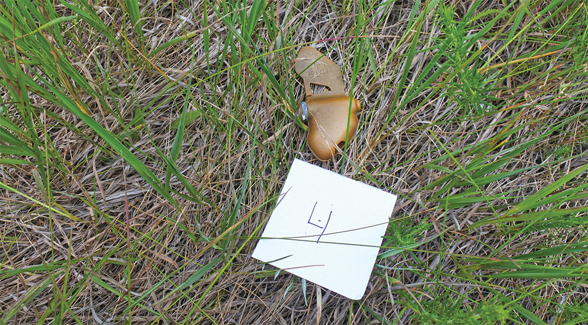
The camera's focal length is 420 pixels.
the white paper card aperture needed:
0.11m
